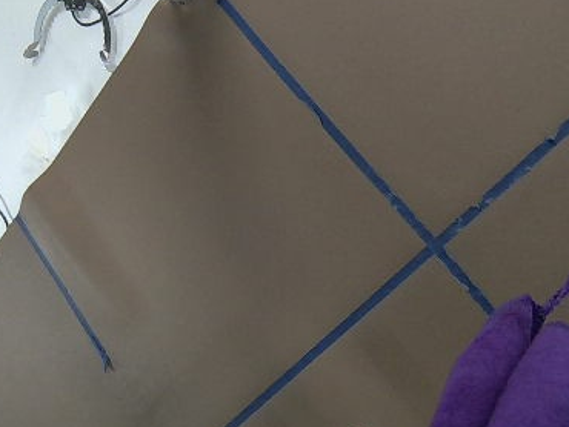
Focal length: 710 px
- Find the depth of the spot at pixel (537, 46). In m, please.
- 0.595 m
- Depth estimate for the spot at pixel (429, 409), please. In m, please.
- 0.641 m
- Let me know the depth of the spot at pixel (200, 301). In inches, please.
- 30.5 in
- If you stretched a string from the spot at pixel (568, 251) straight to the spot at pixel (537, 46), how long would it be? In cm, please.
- 16.6 cm
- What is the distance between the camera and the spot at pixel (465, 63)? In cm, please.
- 62.5 cm
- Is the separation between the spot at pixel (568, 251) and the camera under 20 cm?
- no
